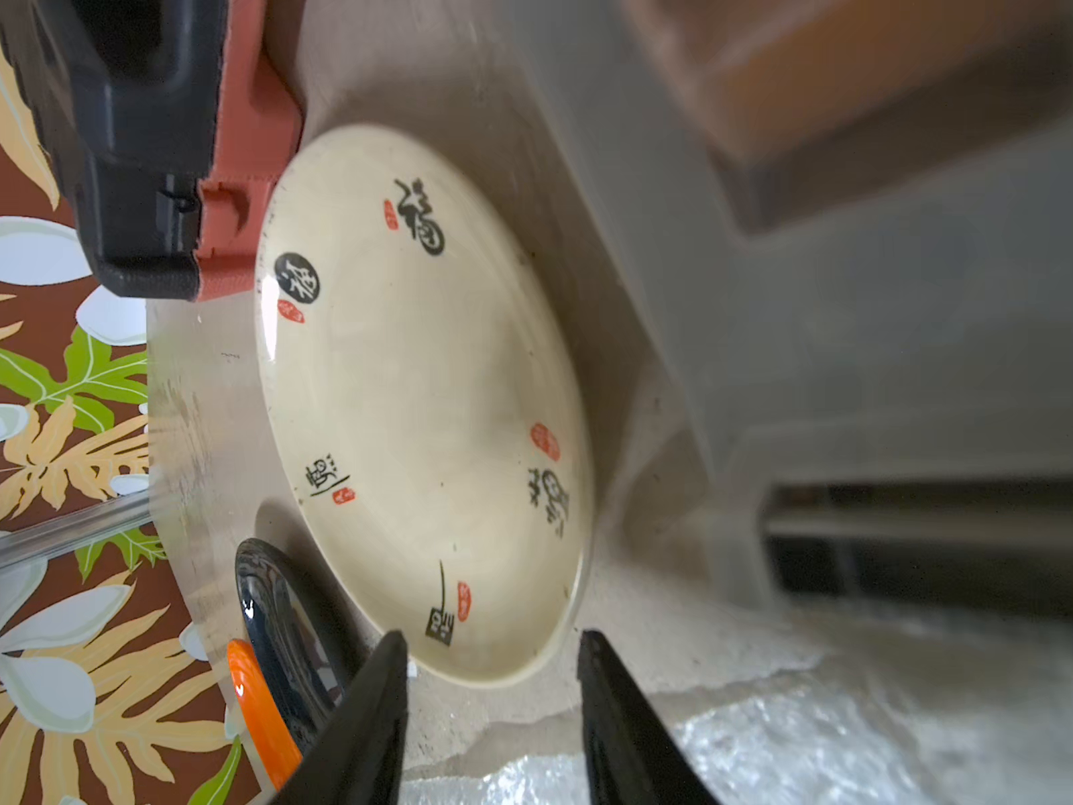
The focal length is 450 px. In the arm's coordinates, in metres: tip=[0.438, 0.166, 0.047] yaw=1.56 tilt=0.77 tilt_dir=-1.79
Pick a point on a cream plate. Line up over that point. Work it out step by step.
Cream plate: pixel (426, 417)
Where the gripper would land: (550, 604)
Gap right in the picture ≈ -0.054 m
Gap up in the picture ≈ 0.028 m
Picture right, in the arm's axes = (cos(yaw), sin(yaw)) = (cos(1.56), sin(1.56)) = (0.011, 1.000)
Picture up, in the arm's axes = (-sin(yaw), cos(yaw)) = (-1.000, 0.011)
Move = gap right · picture right + gap up · picture up = -0.054 · (0.011, 1.000) + 0.028 · (-1.000, 0.011) = (-0.029, -0.054) m
Goal = tip + move = (0.438, 0.166) + (-0.029, -0.054) = (0.409, 0.112) m
Distance to move = √((-0.029)² + (-0.054)²) = 0.061 m
Lined up before moving (within 0.02 m)? 0.061 ≥ 0.02, so no
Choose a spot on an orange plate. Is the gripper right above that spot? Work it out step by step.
Orange plate: pixel (252, 700)
Where the gripper would land: (550, 604)
Gap right in the picture ≈ -0.299 m
Gap up in the picture ≈ -0.276 m
Picture right, in the arm's axes = (cos(yaw), sin(yaw)) = (cos(1.56), sin(1.56)) = (0.011, 1.000)
Picture up, in the arm's axes = (-sin(yaw), cos(yaw)) = (-1.000, 0.011)
Move = gap right · picture right + gap up · picture up = -0.299 · (0.011, 1.000) + (-0.276) · (-1.000, 0.011) = (0.273, -0.302) m
Goal = tip + move = (0.438, 0.166) + (0.273, -0.302) = (0.711, -0.136) m
Distance to move = √(0.273² + (-0.302)²) = 0.407 m
Lined up (within 0.02 m)? 0.407 ≥ 0.02, so no
